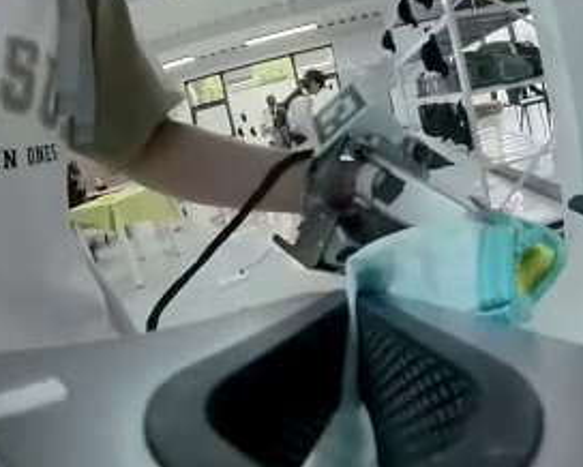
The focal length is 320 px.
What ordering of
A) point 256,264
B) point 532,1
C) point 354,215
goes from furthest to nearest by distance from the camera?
point 256,264
point 532,1
point 354,215

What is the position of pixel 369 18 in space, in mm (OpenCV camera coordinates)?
(1038, -3021, 3767)

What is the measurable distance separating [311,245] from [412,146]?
116 millimetres

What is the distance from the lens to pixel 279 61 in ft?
13.818

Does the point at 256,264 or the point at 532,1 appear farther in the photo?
the point at 256,264

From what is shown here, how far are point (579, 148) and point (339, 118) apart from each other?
1580mm

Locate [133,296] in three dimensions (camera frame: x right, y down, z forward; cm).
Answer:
(-133.0, 57.4, 279.6)

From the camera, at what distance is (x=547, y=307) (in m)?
0.358

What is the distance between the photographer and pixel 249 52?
13.917 ft

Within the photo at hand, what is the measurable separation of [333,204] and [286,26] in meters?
4.656

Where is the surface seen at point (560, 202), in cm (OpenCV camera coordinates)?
(166.6, -9.2, 160.9)

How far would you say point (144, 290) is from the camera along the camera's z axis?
2866 mm

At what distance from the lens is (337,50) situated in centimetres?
402.3

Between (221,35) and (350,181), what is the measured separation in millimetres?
4913

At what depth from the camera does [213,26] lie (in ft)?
13.443

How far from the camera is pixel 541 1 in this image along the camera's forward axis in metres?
0.942

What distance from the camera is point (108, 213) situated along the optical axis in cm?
275.8

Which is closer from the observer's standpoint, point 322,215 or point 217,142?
point 322,215

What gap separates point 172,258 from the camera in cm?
348.2

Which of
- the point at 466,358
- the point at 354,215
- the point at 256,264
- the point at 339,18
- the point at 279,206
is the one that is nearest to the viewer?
the point at 466,358

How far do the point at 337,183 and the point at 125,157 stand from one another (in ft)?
0.809

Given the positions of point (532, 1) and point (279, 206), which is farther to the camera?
point (532, 1)

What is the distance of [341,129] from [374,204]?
6.3 cm
